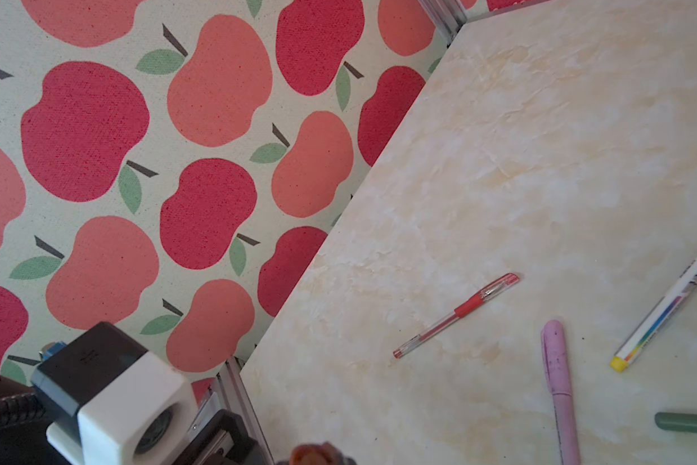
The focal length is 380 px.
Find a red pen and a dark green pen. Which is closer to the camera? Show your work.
Red pen: at (507, 281), depth ≈ 37.4 cm
Dark green pen: at (687, 421), depth ≈ 23.6 cm
Depths: 23.6 < 37.4
Closer: dark green pen
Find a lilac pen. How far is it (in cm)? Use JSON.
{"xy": [556, 367], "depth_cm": 30.1}
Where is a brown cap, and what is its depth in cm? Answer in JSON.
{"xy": [313, 464], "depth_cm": 8.6}
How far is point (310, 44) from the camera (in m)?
0.63
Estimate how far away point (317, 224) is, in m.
0.73
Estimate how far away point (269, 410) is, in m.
0.57
